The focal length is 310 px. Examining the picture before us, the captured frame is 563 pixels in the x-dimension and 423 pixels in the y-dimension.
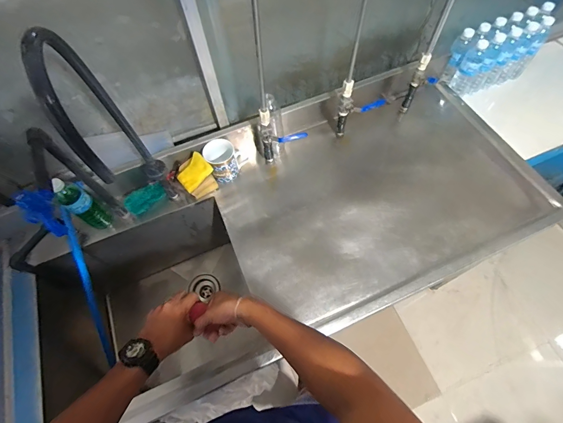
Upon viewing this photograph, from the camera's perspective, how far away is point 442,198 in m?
0.877

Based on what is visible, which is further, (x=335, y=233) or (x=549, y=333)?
(x=549, y=333)

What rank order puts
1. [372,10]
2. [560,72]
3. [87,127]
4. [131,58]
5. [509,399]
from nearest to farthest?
1. [131,58]
2. [87,127]
3. [372,10]
4. [560,72]
5. [509,399]

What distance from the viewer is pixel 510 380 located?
140.5 centimetres

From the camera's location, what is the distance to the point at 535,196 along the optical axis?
0.859m

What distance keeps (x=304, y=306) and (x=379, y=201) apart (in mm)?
373

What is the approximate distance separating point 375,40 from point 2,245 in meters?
1.239

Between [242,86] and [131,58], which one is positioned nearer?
[131,58]

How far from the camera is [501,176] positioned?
84.0 cm

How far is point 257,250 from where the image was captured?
81.7 cm

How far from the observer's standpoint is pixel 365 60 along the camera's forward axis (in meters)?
1.011

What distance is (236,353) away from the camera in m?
0.736

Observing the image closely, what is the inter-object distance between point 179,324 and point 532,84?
1.478 meters

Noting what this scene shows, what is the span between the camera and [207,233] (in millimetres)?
1067

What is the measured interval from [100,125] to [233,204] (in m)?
0.427

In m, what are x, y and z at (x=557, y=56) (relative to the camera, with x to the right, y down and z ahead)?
(1.011, -0.569, 1.127)

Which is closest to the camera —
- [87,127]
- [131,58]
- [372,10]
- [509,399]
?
[131,58]

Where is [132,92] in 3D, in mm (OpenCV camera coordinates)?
(-394, -314, 815)

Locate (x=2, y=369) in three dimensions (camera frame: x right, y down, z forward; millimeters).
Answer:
(-641, 363, 705)

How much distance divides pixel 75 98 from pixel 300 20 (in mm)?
599

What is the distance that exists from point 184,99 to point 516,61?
3.563 feet

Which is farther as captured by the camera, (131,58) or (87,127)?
(87,127)

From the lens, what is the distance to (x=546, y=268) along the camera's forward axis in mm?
1478
